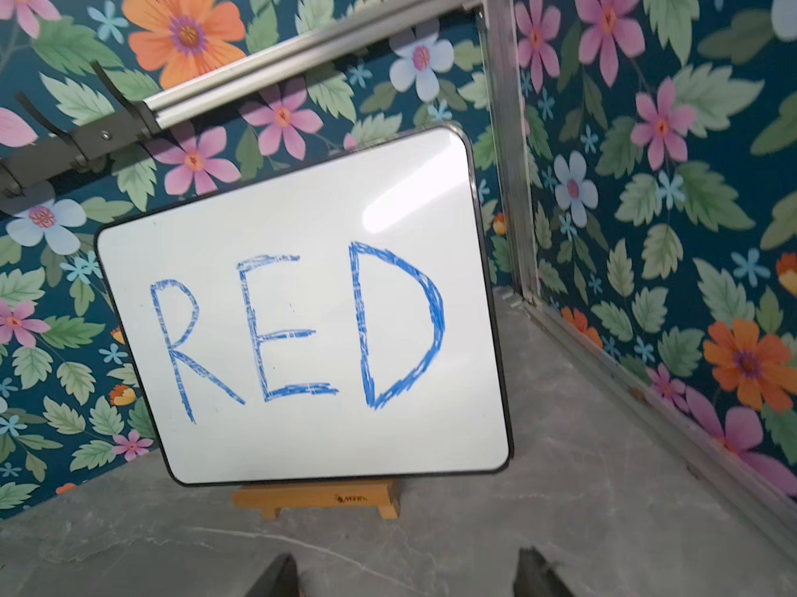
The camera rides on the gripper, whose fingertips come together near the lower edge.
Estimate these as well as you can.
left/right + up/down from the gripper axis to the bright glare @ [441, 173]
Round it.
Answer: right 4 cm and up 6 cm
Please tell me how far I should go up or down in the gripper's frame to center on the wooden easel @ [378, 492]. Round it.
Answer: down 21 cm
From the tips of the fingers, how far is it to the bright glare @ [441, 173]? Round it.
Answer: ~30 cm
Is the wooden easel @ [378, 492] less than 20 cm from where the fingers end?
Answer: no
